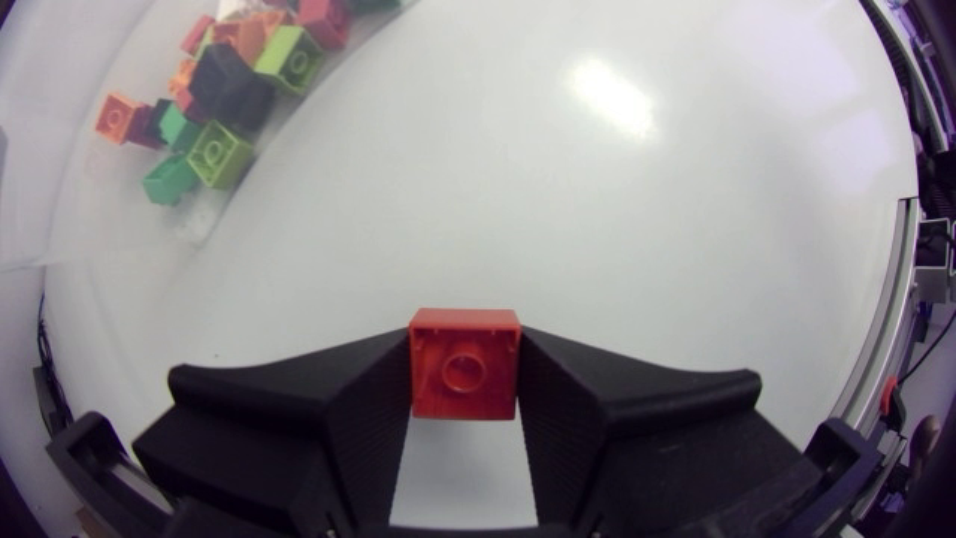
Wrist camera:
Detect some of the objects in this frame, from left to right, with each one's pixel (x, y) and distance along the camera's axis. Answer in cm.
1. lime green toy brick: [218, 156]; 14.1 cm
2. black toy brick: [221, 84]; 11.3 cm
3. lime green toy brick: [290, 59]; 13.6 cm

